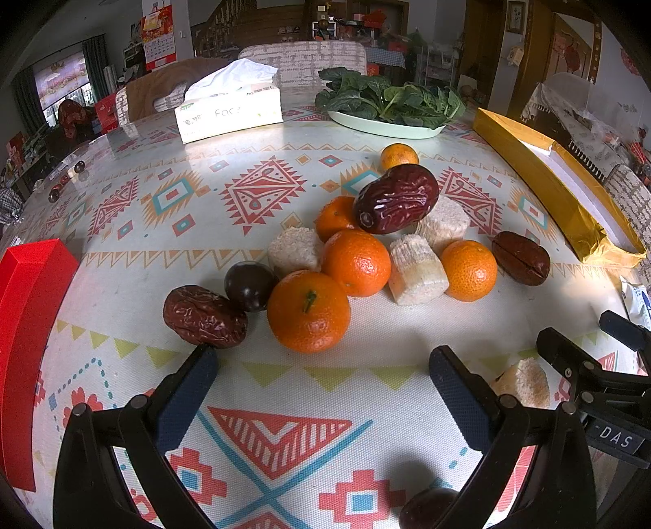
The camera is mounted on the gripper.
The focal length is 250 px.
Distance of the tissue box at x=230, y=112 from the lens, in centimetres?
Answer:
24.8 centimetres, roughly.
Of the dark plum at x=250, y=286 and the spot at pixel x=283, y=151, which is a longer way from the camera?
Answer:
The more distant is the spot at pixel x=283, y=151.
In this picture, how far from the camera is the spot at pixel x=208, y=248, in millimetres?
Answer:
About 154 millimetres.
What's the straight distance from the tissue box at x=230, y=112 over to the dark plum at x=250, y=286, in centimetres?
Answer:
Around 26.3 centimetres.
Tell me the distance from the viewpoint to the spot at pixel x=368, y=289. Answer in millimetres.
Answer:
Depth: 114 millimetres.
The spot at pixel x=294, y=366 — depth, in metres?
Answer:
About 0.110 metres.
